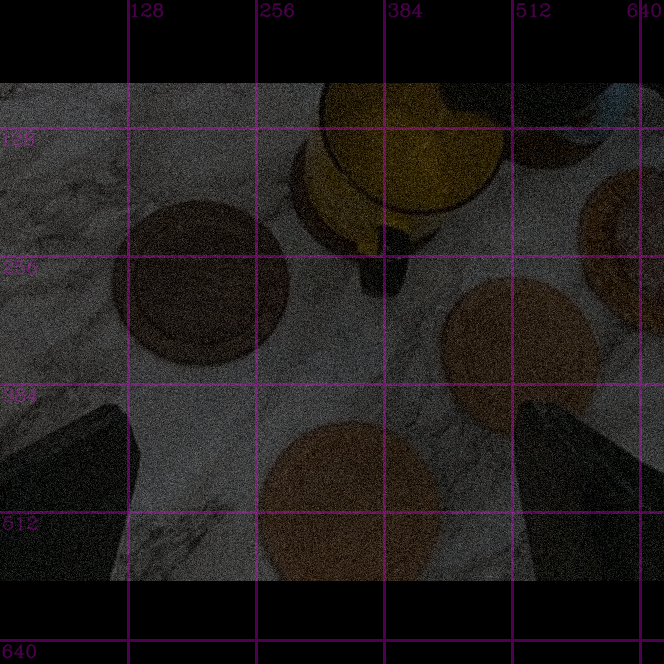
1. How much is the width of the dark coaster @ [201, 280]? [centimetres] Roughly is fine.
9cm
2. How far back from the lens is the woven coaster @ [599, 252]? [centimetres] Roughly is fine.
47cm
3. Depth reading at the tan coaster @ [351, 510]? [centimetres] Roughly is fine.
40cm
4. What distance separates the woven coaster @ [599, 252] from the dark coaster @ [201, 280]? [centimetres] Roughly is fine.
23cm
